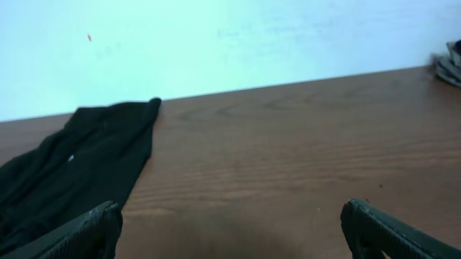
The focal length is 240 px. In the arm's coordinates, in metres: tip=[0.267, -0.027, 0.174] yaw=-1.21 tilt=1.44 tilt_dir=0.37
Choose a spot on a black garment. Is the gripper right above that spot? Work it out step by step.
Black garment: at (79, 172)
Where the gripper would land: below the picture
Gap right in the picture ≈ -0.254 m
Gap up in the picture ≈ 0.210 m
Picture right, in the arm's axes = (cos(yaw), sin(yaw)) = (cos(-1.21), sin(-1.21)) = (0.353, -0.936)
Picture up, in the arm's axes = (-sin(yaw), cos(yaw)) = (0.936, 0.353)
Move = gap right × picture right + gap up × picture up = -0.254 × (0.353, -0.936) + 0.210 × (0.936, 0.353) = (0.107, 0.312) m
Target = tip + move = (0.267, -0.027) + (0.107, 0.312) = (0.374, 0.285) m
Distance to move = √(0.107² + 0.312²) = 0.330 m
Lined up (within 0.02 m)? 0.330 ≥ 0.02, so no
